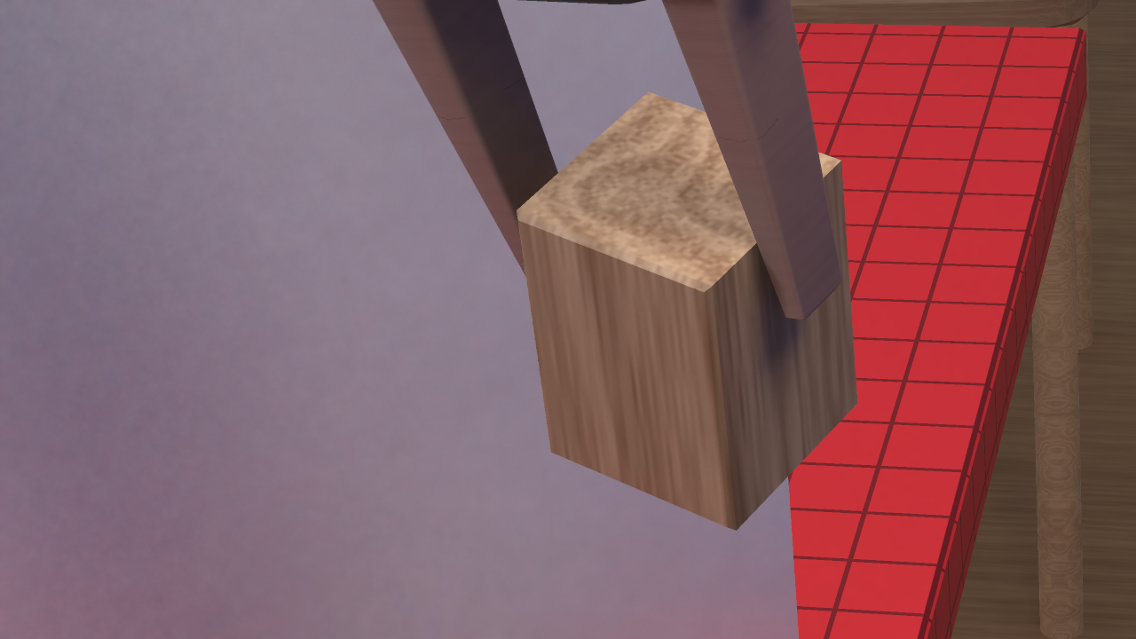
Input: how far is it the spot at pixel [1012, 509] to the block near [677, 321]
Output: 71.4 in
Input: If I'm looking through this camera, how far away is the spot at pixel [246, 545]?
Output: 32.8 in
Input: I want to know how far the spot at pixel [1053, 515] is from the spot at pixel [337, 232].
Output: 58.3 in
